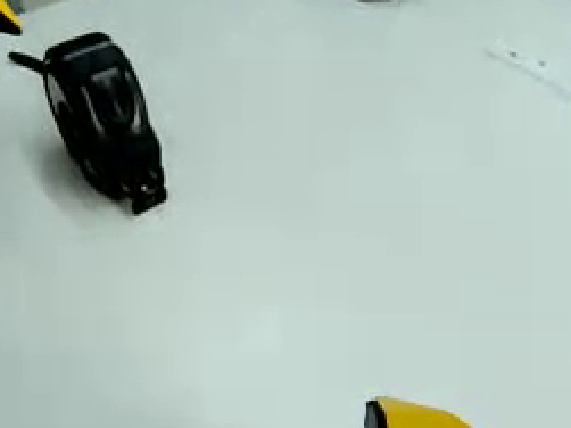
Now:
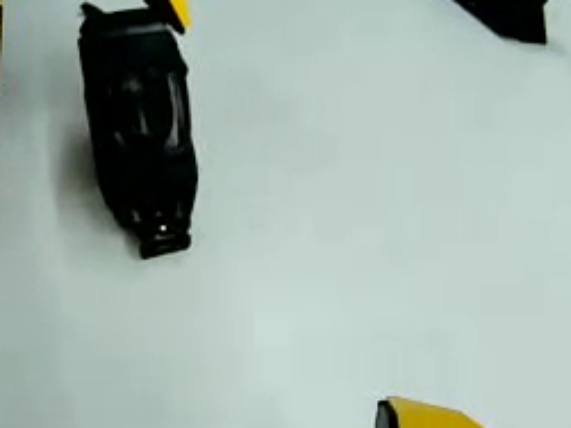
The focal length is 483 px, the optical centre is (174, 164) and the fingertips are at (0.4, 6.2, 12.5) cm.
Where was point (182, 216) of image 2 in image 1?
[157, 176]
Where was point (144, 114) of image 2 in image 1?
[117, 103]
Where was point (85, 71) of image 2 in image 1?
[54, 88]
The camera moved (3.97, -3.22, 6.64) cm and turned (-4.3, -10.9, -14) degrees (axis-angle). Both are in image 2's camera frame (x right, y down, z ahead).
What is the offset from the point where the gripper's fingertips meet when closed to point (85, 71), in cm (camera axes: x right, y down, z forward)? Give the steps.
Match in image 1: (54, 88)
Lens distortion: small
Without the rotation = (54, 88) rotated by (4.3, 10.9, 14) degrees = (172, 37)
Parallax in x = 172 - 85 = 87 px
Pixels from centre = 172 - 174 = -2 px
Depth = (focal length × move right - pixels from centre × move ahead) / parallax = (483 × 3.97 - (-2) × 6.64) / 87 = (1917.51 - (-13.28)) / 87 = 1930.79 / 87 = 22.2 cm
Right of the camera ≈ -4.2 cm
Down from the camera ≈ -4.4 cm
Offset = (right, down, depth) - fingertips = (-4.2, -4.4, 22.2) - (0.4, 6.2, 12.5) = (-4.6, -10.6, 9.7) cm
Is that point where the fingertips would close? no
